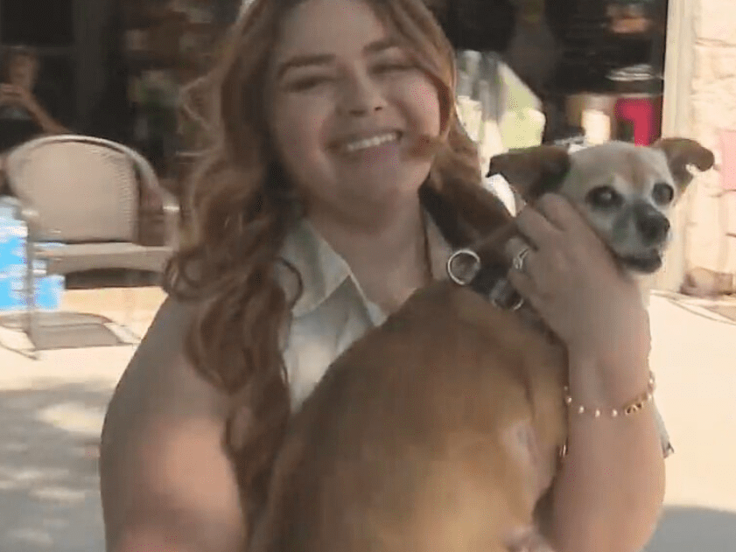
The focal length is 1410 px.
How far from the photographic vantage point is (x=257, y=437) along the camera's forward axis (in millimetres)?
1688

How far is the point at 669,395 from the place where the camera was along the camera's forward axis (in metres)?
6.61

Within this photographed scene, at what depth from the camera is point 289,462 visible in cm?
165

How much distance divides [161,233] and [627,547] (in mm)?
6529

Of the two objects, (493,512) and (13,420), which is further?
(13,420)

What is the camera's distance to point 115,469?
66.2 inches

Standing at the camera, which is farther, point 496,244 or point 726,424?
point 726,424

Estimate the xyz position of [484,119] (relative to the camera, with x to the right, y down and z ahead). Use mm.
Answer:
(748, -1005, 9119)

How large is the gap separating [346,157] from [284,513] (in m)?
0.43

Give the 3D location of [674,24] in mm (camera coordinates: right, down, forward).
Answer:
(1910, -1563, 8863)

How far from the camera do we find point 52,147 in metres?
7.94

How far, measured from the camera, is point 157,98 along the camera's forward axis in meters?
11.2

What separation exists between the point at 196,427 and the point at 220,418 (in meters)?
0.03

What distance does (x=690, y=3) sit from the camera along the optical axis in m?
8.77

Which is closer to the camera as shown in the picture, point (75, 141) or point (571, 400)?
point (571, 400)

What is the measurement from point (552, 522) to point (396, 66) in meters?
0.60

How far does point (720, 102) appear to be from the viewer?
8.86 meters

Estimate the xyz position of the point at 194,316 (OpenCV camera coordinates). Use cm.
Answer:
(-21, 5, 170)

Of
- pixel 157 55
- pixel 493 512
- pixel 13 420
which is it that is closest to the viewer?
pixel 493 512

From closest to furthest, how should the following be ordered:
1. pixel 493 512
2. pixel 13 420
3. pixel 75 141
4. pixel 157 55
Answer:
1. pixel 493 512
2. pixel 13 420
3. pixel 75 141
4. pixel 157 55

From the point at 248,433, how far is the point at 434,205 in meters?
0.43

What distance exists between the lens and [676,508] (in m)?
5.04

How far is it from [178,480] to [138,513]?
64 millimetres
